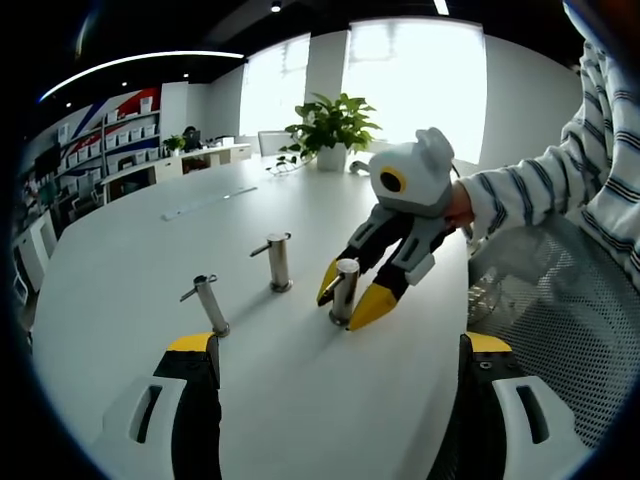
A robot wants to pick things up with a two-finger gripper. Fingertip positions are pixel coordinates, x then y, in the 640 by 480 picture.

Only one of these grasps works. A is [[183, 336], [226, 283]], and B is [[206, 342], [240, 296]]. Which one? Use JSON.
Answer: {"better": "A", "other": "slips"}

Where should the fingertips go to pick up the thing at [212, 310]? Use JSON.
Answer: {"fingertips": [[170, 331], [242, 287]]}

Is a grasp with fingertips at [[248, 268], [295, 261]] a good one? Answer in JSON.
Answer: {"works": true}

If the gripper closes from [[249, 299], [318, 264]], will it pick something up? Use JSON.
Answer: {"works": false, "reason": "misses"}

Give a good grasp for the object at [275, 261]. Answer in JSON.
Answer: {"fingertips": [[254, 258], [302, 267]]}

